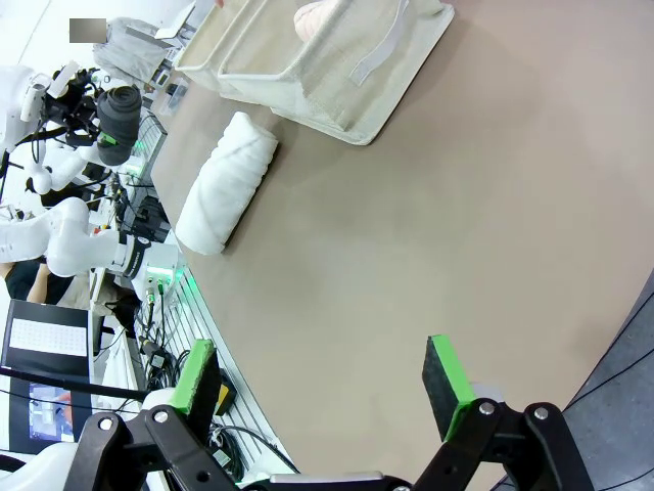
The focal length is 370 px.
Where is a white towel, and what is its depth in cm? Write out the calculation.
Location: (225, 184)
Edges: (199, 171), (251, 200)
Span in pixels = √((251 - 199)² + (200 - 171)²) = 60 px
True span ≈ 9.0 cm
Depth = focal length · true span / span in pixels = 370 · 9.0 / 60 = 55.5 cm
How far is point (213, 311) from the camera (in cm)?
55.2
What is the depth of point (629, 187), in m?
0.206
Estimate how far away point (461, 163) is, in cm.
31.8
